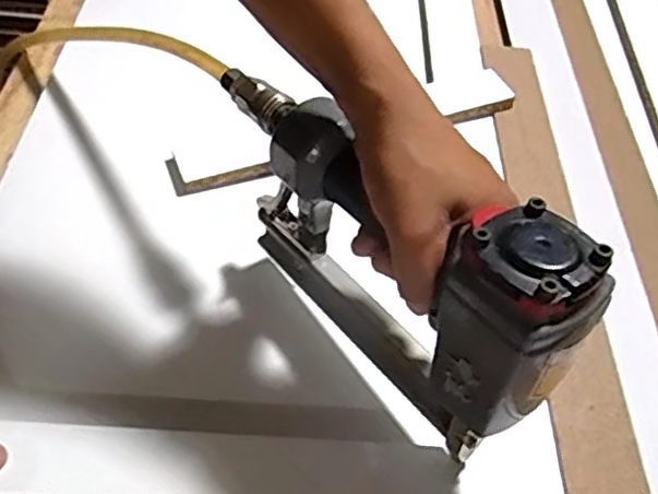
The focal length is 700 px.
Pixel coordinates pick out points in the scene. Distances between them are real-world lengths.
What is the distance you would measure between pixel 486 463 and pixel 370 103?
0.230 meters

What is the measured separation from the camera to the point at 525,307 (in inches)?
11.17

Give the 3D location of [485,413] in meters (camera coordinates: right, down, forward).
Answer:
(0.073, 0.078, 0.330)

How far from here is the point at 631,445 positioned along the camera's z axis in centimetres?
43.3

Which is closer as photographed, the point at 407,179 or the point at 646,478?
the point at 407,179

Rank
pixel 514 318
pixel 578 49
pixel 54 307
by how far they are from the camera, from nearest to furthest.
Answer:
pixel 514 318 → pixel 54 307 → pixel 578 49

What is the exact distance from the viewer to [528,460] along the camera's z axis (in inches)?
16.59

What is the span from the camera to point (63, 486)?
0.391 metres

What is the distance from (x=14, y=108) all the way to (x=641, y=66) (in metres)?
0.608

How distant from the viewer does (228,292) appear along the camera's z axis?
0.501 meters

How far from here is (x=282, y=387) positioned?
45.5 cm

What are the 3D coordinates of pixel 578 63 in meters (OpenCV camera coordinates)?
(0.249, -0.182, 0.701)

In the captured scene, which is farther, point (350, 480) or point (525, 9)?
point (525, 9)

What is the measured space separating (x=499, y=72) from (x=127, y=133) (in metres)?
0.456

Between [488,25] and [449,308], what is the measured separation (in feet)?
1.712

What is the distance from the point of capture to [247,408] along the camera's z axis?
17.42 inches

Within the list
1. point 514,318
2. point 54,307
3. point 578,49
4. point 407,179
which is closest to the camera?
point 514,318

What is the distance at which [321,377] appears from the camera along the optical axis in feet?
1.519

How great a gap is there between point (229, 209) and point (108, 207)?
11.98 inches

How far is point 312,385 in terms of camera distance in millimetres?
458

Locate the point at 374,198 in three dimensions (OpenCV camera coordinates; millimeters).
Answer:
(22, -23, 334)

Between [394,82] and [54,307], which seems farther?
[54,307]

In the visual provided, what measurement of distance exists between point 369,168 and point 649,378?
0.265 metres
